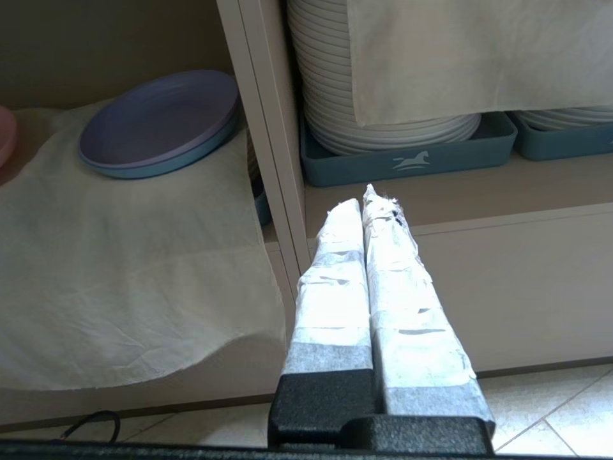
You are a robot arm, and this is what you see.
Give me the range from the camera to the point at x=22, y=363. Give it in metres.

0.515 metres

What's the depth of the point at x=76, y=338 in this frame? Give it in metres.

0.487 metres

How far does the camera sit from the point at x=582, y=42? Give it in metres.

0.374 metres

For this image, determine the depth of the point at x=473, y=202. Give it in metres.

0.441 metres

